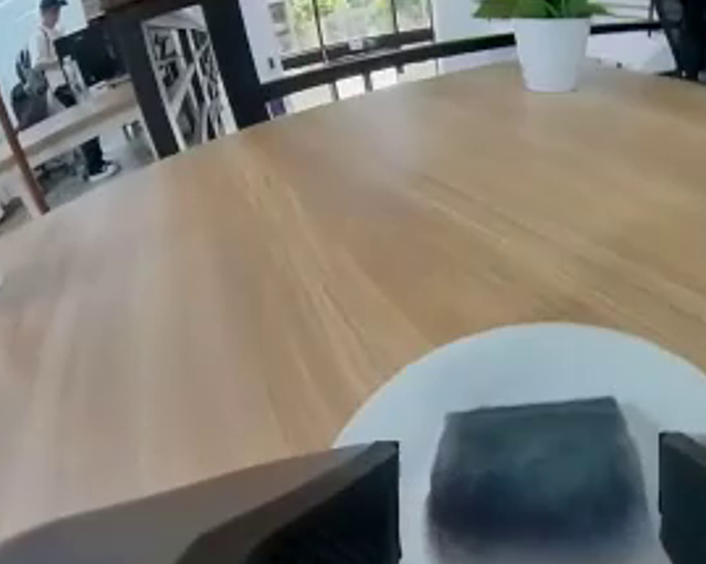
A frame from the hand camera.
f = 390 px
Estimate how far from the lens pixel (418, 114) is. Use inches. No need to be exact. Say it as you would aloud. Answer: Eighteen inches.
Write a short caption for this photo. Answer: A gripper reaches for a dark object on a white plate in a bright workspace.
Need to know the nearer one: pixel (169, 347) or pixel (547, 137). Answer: Pixel (169, 347).
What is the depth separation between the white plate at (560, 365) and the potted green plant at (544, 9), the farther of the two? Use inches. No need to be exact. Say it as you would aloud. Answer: Ten inches.
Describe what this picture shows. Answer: A gripper's dark jaws are on either side of a dark, block-like object on a white plate on a wooden table, with a potted plant and a person in the background.
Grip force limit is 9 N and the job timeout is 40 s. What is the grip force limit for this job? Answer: 9 N
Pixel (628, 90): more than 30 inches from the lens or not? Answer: Nope.
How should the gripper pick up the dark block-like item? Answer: Center the jaws on either side of it and close gently, without pressing down on what is underneath.
